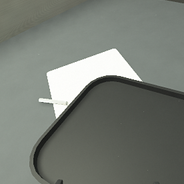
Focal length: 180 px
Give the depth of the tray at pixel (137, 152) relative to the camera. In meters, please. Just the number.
0.284
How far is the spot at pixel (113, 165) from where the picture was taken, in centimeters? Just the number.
27.8
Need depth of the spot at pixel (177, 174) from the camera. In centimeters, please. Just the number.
24.5
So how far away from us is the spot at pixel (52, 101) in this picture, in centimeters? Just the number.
41.7
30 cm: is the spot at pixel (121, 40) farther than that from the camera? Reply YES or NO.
YES
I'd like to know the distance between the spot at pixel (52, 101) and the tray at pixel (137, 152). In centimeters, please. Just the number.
22.7
